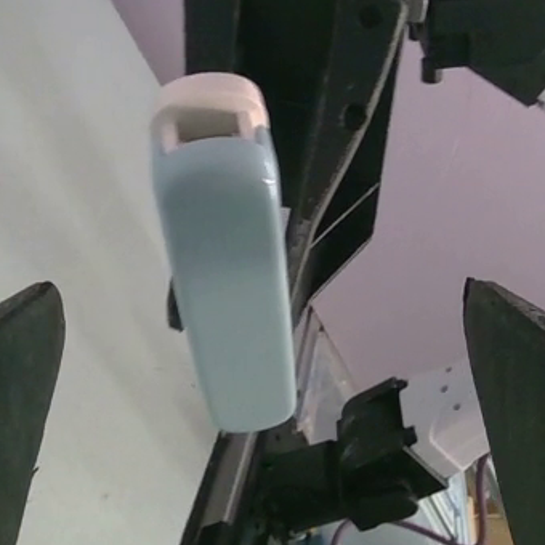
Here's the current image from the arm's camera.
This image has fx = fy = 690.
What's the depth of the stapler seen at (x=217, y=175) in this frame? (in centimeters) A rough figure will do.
15 centimeters
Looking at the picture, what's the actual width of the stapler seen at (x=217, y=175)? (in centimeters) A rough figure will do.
3 centimeters
